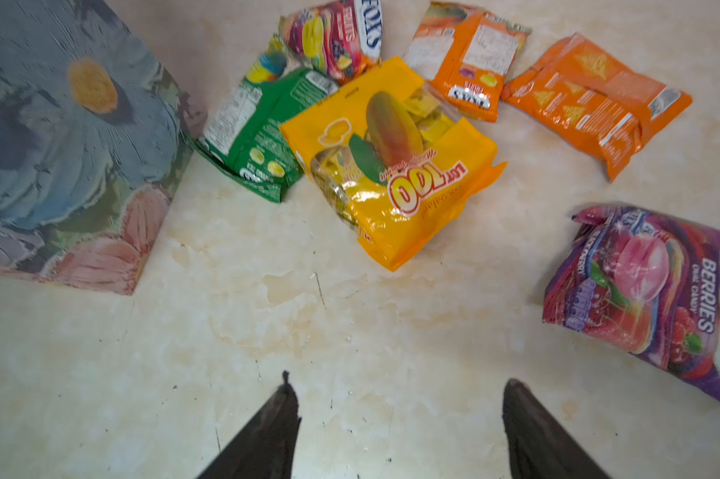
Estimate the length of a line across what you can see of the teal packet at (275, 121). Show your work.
Physical span ≈ 13.7 cm
Endpoints: (232, 178), (314, 71)
Apparent span = sqrt((314 - 232)^2 + (178 - 71)^2) = 135 px
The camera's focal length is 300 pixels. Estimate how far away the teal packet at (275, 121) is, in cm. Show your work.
Depth = focal length * physical span / apparent span = 300 * 13.7 / 135 = 30.4 cm
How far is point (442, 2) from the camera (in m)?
0.376
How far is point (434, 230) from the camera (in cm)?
23.9
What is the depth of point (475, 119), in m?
0.323
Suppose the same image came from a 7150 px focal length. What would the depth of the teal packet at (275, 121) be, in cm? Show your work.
Depth = focal length * physical span / apparent span = 7150 * 13.7 / 135 = 725.6 cm
